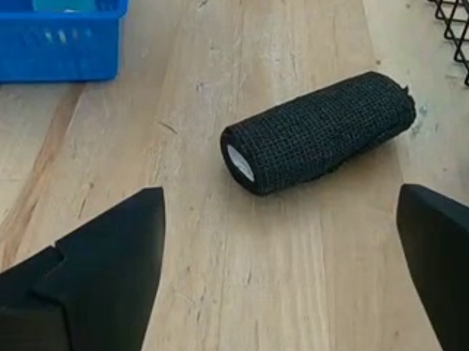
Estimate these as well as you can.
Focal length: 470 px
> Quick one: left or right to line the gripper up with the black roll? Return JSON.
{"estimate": "right"}
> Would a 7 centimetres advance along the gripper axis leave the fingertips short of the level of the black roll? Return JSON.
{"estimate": true}
